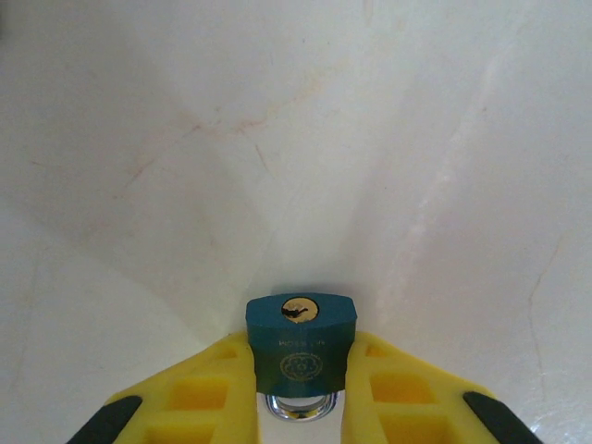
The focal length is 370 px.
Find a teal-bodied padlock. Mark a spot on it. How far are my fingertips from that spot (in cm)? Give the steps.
Where the fingertips would meet: pixel (302, 356), depth ≈ 9.4 cm
Teal-bodied padlock: pixel (301, 332), depth ≈ 8.0 cm
Ahead = object depth − fingertip depth = 8.0 − 9.4 = -1.4 cm
Right of the fingertips ≈ -0.1 cm
Down from the fingertips ≈ -1.0 cm
Straight-line distance = √(ahead² + right² + down²) = √((-1.4)² + (-0.1)² + (-1.0)²) = 1.7 cm
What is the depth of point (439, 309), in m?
0.099
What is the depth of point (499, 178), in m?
0.088
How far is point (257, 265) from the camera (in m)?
0.091
